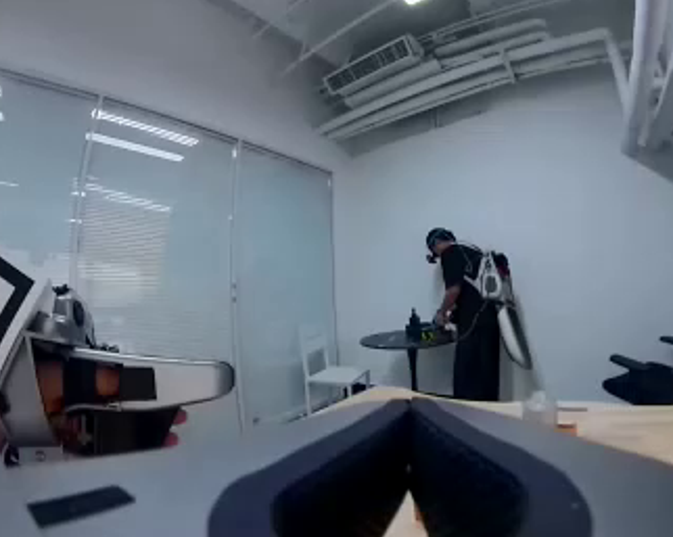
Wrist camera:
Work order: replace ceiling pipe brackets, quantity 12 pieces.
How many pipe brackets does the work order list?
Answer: The work order lists 12 pieces.
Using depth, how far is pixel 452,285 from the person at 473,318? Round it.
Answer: around 0.3 m
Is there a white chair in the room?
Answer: Yes, there is.
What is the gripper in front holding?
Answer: Nothing that can be seen.
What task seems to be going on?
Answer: Someone wearing headgear and a backpack-like rig seems to be handling small items on a round table.
